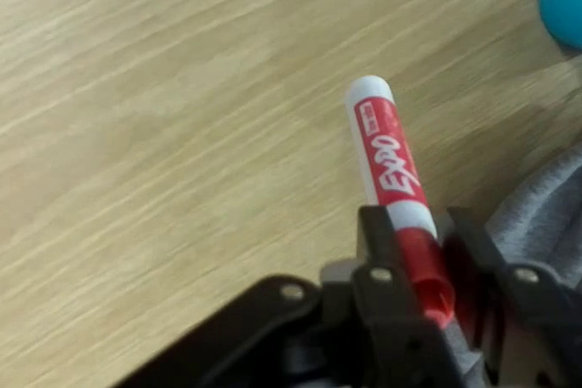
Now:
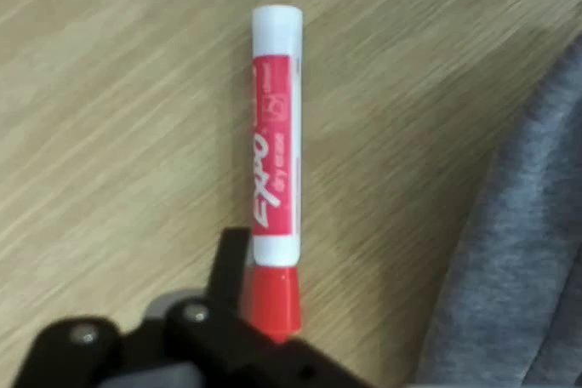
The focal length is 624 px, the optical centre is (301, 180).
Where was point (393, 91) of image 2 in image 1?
[434, 137]
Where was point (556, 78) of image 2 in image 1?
[553, 171]
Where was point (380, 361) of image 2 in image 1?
hidden
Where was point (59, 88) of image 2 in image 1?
[202, 104]
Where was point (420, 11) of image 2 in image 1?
[463, 82]
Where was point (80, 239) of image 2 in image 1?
[203, 214]
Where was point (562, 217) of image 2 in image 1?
[533, 251]
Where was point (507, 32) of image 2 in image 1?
[518, 106]
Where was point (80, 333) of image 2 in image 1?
on the gripper
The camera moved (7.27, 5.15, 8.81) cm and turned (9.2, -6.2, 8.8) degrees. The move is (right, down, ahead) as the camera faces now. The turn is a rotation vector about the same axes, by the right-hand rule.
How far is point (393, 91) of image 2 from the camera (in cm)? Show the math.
Same point in image 1: (434, 137)
Lens distortion: small
With the camera's turn undone = (434, 137) rotated by (-9.2, 6.2, -8.8) degrees = (506, 212)
Parallax in y = 212 - 91 = 121 px
Pixels from centre = 212 - 180 = 32 px
Depth = (focal length × move down - pixels from centre × move ahead) / parallax = (624 × 5.15 - 32 × 8.81) / 121 = (3213.6 - 281.92) / 121 = 2931.68 / 121 = 24.2 cm
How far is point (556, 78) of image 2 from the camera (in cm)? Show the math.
Same point in image 1: (553, 171)
Lens distortion: small
With the camera's turn undone = (553, 171) rotated by (-9.2, 6.2, -8.8) degrees = (640, 227)
Parallax in y = 227 - 78 = 149 px
Pixels from centre = 227 - 180 = 47 px
Depth = (focal length × move down - pixels from centre × move ahead) / parallax = (624 × 5.15 - 47 × 8.81) / 149 = (3213.6 - 414.07) / 149 = 2799.53 / 149 = 18.8 cm
